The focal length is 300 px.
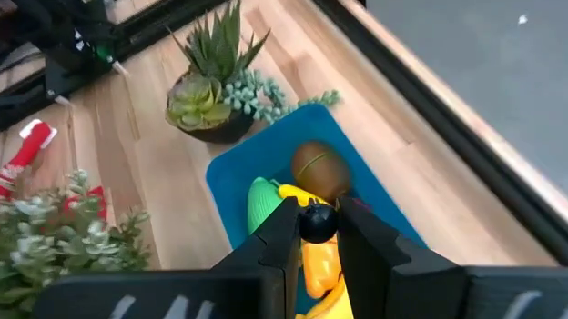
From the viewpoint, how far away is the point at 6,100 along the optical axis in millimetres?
484

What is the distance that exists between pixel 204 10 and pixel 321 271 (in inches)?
17.72

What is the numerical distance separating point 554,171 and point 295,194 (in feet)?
3.90

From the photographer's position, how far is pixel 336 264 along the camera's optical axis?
0.24 meters

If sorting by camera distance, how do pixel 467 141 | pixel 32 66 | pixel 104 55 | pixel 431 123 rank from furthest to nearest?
pixel 32 66 → pixel 104 55 → pixel 431 123 → pixel 467 141

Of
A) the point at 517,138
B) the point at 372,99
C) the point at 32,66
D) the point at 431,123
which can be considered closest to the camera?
the point at 431,123

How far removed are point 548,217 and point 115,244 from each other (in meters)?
0.31

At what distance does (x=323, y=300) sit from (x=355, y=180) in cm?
10.5

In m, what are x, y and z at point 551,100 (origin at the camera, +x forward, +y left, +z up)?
(1.101, -1.034, 0.229)

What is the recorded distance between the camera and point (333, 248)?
238mm

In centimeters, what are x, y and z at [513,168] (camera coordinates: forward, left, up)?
(24.7, -19.8, -0.8)

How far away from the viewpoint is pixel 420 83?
309 mm

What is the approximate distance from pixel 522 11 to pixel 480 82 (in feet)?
1.46

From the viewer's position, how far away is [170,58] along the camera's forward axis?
46.4cm

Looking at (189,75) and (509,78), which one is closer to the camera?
(189,75)

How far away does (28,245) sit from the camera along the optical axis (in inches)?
5.96

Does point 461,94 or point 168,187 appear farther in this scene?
point 461,94

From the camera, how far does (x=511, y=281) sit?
3.4 cm

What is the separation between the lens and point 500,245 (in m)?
0.24

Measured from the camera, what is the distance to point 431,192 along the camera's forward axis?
0.27 metres

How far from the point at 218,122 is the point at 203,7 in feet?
0.93

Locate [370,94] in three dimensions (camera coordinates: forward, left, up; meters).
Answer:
(0.335, -0.099, 0.075)

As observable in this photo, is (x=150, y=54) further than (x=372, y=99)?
Yes
